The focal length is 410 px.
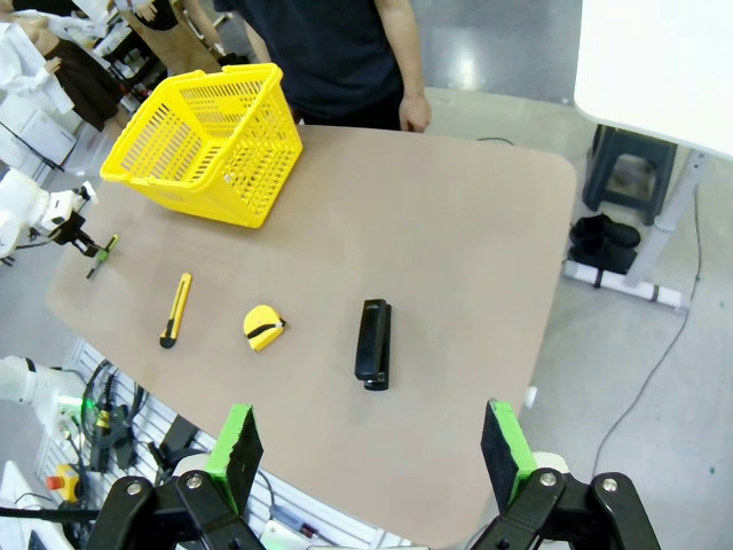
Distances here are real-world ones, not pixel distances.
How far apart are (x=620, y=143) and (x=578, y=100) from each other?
2.234 ft

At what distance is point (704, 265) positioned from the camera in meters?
1.235

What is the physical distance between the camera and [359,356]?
0.526 metres

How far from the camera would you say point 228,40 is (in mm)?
2792

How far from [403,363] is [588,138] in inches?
63.33

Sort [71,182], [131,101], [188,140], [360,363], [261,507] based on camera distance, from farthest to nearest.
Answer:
[71,182] > [131,101] > [188,140] > [261,507] > [360,363]

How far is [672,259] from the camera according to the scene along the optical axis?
129.4 cm

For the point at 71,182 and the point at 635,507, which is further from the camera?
the point at 71,182

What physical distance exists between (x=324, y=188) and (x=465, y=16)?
220.7 centimetres

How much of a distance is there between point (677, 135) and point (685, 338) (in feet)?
3.265

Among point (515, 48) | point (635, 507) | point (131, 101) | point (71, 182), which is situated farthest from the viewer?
point (71, 182)

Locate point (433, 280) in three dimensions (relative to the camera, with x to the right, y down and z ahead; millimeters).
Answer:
(94, -8, 578)

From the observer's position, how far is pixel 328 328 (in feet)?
1.974

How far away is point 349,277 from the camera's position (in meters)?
0.623

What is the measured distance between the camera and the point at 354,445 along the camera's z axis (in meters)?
0.524

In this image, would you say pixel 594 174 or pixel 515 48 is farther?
pixel 515 48

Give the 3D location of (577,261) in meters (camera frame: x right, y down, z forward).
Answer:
(0.776, -0.087, 1.395)

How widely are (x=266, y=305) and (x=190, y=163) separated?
429 millimetres

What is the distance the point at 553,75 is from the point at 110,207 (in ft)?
6.695

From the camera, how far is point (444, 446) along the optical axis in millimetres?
487

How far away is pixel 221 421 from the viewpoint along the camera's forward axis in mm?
599

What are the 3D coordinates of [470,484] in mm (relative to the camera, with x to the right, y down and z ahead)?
(126, 242, 459)

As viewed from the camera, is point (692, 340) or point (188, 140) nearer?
point (188, 140)
